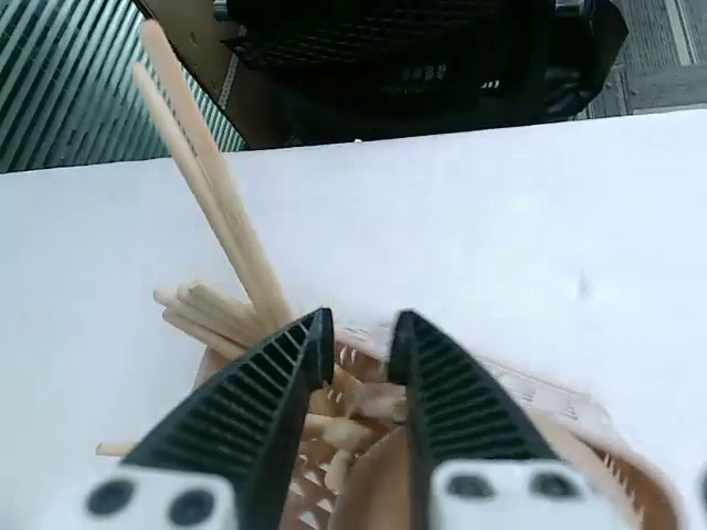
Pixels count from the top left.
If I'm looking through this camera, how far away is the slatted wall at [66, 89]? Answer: 0.832 m
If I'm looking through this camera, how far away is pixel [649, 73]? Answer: 1.198 m
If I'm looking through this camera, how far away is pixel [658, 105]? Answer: 1.153 m
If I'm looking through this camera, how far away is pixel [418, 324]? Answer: 0.133 m
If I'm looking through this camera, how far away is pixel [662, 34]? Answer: 1.237 m
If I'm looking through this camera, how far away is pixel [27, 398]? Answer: 0.393 m
